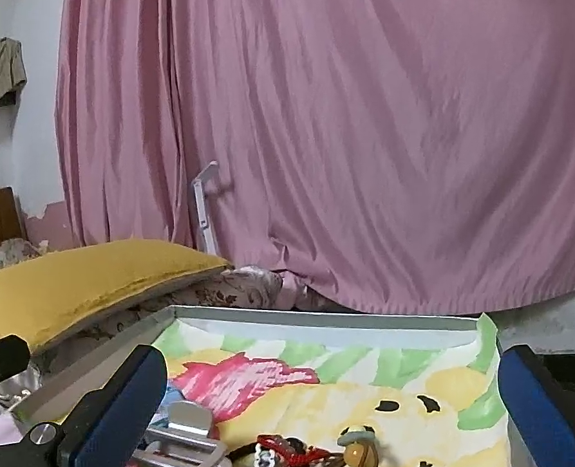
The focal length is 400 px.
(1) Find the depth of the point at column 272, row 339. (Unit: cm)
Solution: 40.6 cm.
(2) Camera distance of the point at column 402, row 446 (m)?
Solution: 0.226 m.
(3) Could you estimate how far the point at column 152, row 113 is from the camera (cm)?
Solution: 154.2 cm.
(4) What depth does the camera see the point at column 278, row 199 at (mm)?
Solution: 1438 mm.
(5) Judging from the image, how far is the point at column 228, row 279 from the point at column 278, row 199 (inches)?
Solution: 18.6 in.
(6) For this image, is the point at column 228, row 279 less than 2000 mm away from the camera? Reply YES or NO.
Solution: YES.
